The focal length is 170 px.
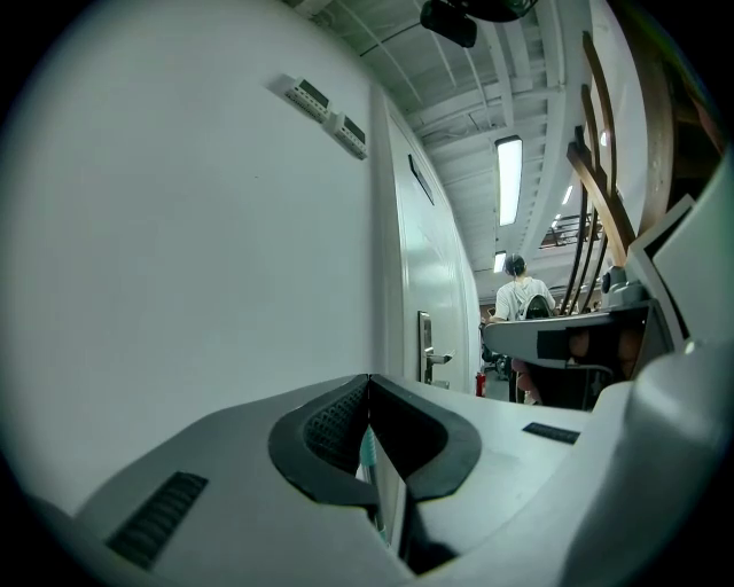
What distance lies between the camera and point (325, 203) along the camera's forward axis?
21.9 cm

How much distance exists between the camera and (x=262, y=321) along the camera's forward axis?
5.49 inches

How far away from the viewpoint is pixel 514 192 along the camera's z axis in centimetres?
120.8

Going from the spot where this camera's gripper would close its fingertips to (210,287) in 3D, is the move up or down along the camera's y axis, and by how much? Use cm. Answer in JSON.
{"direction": "up", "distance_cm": 5.8}

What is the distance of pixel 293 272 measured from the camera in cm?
17.1

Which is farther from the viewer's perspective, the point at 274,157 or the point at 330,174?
the point at 330,174

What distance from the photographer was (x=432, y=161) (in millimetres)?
1406

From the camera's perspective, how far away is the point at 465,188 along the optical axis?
1721 mm

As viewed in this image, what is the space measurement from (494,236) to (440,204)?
251.5 cm

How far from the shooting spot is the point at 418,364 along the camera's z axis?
0.426m

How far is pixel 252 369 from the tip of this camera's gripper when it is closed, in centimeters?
10.9

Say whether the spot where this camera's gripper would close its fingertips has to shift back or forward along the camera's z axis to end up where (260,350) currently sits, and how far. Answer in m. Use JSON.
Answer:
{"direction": "forward", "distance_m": 0.024}

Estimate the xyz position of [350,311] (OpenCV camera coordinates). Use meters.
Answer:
(-0.025, 0.025, 0.237)

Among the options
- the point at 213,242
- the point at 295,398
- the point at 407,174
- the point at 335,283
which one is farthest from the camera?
the point at 407,174

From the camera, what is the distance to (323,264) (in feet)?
0.681

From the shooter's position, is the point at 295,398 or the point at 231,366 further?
the point at 231,366

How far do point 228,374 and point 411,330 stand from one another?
1.214 feet

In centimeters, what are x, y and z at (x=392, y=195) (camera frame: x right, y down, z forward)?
(5.4, -21.9, 35.3)

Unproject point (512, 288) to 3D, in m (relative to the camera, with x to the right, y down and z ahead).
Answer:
(1.178, -0.042, 1.180)

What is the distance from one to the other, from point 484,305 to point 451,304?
5645 millimetres

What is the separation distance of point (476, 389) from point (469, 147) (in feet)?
10.213

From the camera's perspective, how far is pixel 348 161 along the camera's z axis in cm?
27.1

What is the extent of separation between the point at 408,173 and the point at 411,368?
27.00 inches

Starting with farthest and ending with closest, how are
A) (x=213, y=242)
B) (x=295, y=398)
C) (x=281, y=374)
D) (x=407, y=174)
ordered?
(x=407, y=174)
(x=281, y=374)
(x=213, y=242)
(x=295, y=398)

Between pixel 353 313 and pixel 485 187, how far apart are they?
2.390 meters

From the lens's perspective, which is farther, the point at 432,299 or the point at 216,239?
the point at 432,299

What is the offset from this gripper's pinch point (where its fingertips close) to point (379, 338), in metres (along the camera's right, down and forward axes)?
(0.010, 0.024, 0.176)
